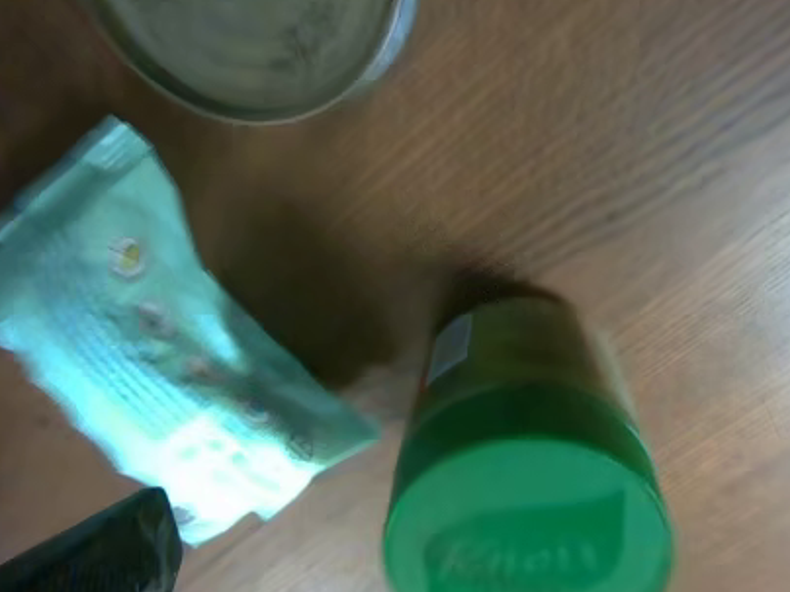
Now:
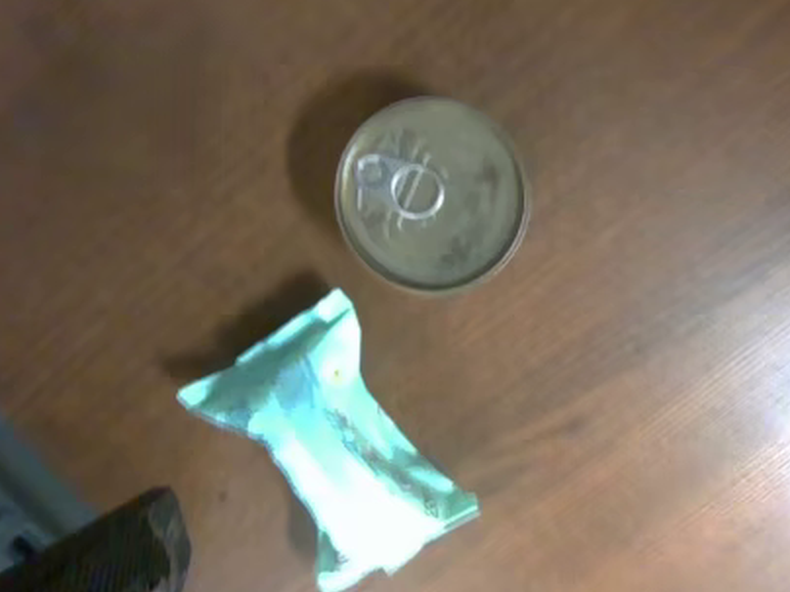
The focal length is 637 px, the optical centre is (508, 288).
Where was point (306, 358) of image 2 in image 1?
[69, 234]
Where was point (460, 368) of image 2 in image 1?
[346, 245]
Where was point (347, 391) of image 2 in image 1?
[153, 279]
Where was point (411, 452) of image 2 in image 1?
[281, 359]
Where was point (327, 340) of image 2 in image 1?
[108, 203]
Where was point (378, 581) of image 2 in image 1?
[265, 522]
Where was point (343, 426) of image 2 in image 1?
[143, 335]
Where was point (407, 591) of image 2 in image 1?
[306, 531]
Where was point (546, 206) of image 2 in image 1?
out of view
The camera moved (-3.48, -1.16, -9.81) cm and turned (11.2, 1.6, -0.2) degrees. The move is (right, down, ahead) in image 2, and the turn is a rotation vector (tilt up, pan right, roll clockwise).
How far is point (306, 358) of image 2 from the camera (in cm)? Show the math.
Same point in image 1: (69, 234)
Lens distortion: small
With the camera's turn undone = (69, 234) rotated by (-11.2, -1.6, 0.2) degrees = (41, 358)
Disparity in x = 41 - 306 = -265 px
Pixels from centre = 41 - 508 = -467 px
Depth = (focal length * move right - pixels from centre * move ahead) / disparity = (637 * (-3.48) - (-467) * (-9.81)) / (-265) = (-2216.76 - 4581.27) / (-265) = -6798.03 / (-265) = 25.7 cm
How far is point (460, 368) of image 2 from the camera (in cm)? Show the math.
Same point in image 1: (346, 245)
Lens distortion: small
With the camera's turn undone = (346, 245) rotated by (-11.2, -1.6, 0.2) degrees = (326, 370)
Disparity in x = 326 - 460 = -134 px
Pixels from centre = 326 - 508 = -182 px
Depth = (focal length * move right - pixels from centre * move ahead) / disparity = (637 * (-3.48) - (-182) * (-9.81)) / (-134) = (-2216.76 - 1785.42) / (-134) = -4002.18 / (-134) = 29.9 cm
